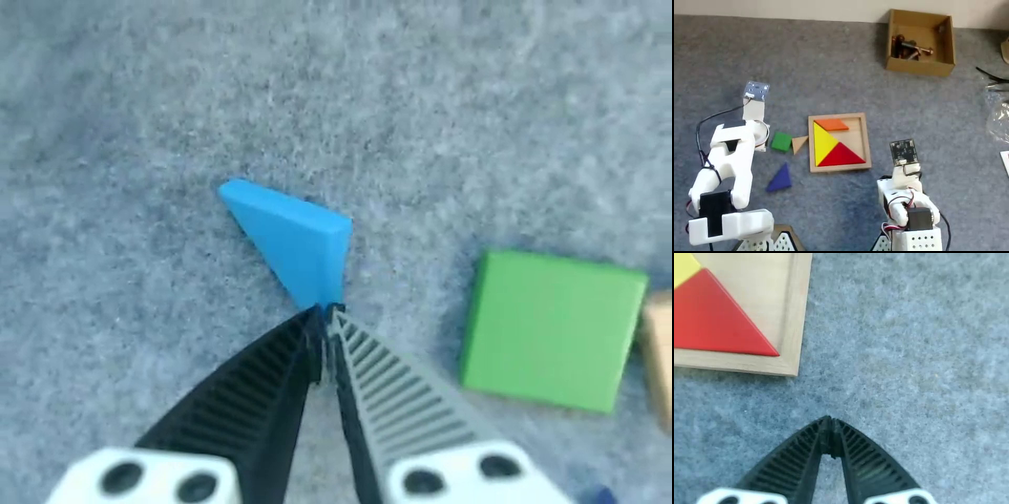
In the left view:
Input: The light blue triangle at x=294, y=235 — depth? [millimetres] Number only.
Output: 117
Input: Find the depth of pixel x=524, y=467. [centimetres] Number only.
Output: 7.1
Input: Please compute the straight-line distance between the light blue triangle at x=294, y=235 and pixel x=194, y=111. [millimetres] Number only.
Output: 43
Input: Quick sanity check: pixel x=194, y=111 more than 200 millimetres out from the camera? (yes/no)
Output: No.
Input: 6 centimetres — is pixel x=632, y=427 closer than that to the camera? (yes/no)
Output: No.
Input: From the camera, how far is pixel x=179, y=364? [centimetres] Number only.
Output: 13.7
